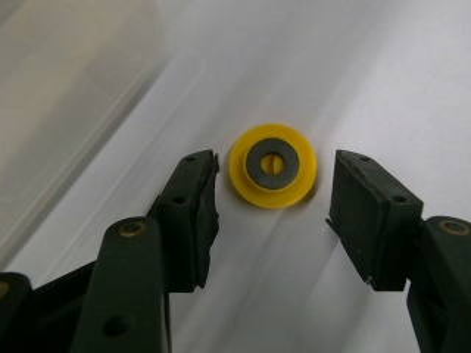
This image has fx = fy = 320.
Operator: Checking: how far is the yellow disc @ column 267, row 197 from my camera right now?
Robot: 108mm
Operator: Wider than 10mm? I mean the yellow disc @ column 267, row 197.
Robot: Yes
